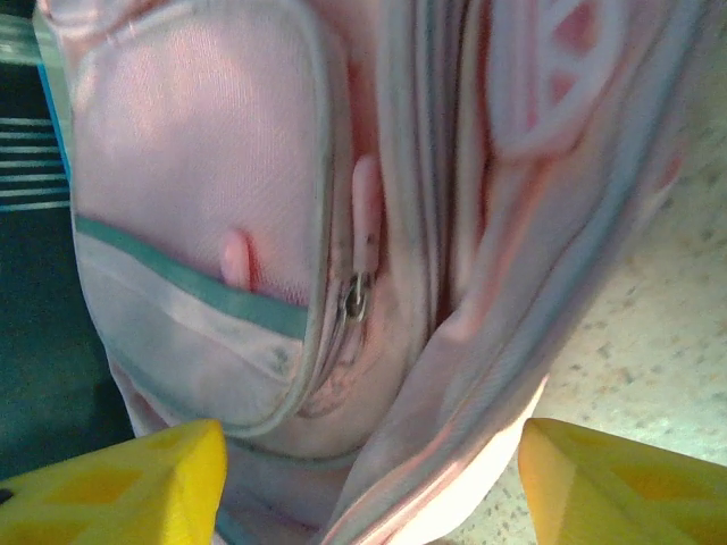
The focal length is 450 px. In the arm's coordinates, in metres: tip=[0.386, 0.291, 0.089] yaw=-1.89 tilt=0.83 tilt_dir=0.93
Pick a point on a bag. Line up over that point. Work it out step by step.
Bag: at (354, 210)
Spot straight below the gripper: (433, 406)
Error right in the picture ~ -0.036 m
Error up in the picture ~ 0.044 m
Picture right, in the arm's axes = (cos(yaw), sin(yaw)) = (cos(-1.89), sin(-1.89)) = (-0.314, -0.949)
Picture up, in the arm's axes = (-sin(yaw), cos(yaw)) = (0.949, -0.314)
Move = error right * picture right + error up * picture up = -0.036 * (-0.314, -0.949) + 0.044 * (0.949, -0.314) = (0.053, 0.020) m
New position = tip + move = (0.386, 0.291) + (0.053, 0.020) = (0.439, 0.311) m
Distance to move = sqrt(0.053**2 + 0.020**2) = 0.057 m
Lined up to begin with (within 0.02 m)? 0.057 >= 0.02, so no
